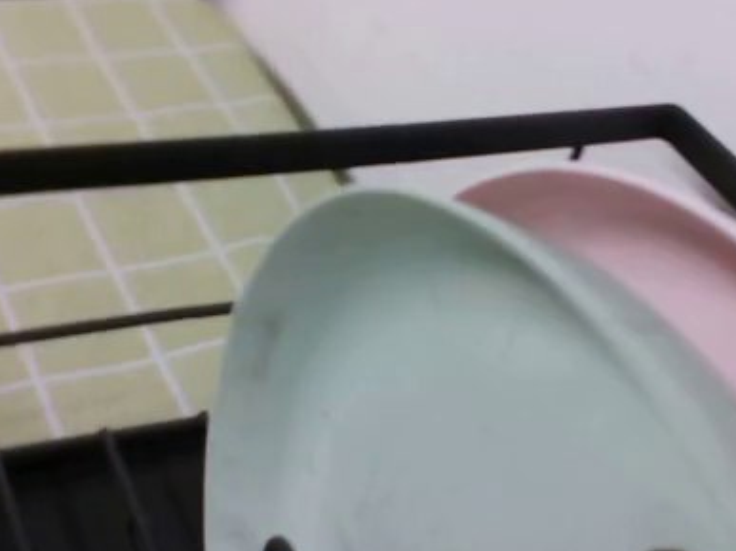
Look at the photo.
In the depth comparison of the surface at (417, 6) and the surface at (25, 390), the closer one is the surface at (25, 390).
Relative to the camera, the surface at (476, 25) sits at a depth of 45cm.
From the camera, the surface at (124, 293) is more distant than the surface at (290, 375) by 15cm.
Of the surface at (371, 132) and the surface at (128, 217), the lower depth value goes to the surface at (371, 132).
